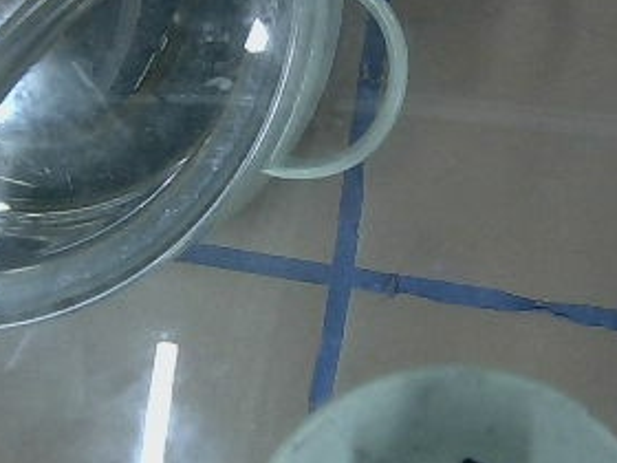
Where along the depth axis is pixel (67, 386), counting from the camera?
I'd estimate 457 millimetres.
Pixel (239, 338) is how far from the camera?
The depth is 466 millimetres.
Estimate the distance from the camera to pixel (421, 336).
Roughly 467 millimetres.
What's the spatial distance between pixel (214, 256) and pixel (551, 243)?
That's roughly 153 millimetres.
Give the depth of pixel (560, 69) relative to the camera.
Somewhere near 436 millimetres.
What's the z-distance of pixel (523, 327) from the camera?
461 millimetres from the camera.
How far off is pixel (551, 243) from whoever took this picture?
Close to 453 millimetres.
dist pixel (239, 338) to pixel (421, 336)?
They're about 83 millimetres apart.
